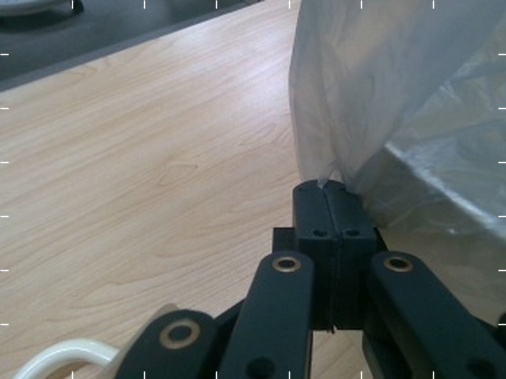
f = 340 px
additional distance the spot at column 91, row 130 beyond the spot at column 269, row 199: 5.5 centimeters
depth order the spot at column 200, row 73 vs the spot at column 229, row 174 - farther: The spot at column 200, row 73
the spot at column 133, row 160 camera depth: 27.1 centimeters
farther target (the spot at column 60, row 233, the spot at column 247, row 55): The spot at column 247, row 55
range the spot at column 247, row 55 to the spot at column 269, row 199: 17.9 centimeters
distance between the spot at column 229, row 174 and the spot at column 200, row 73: 13.1 centimeters
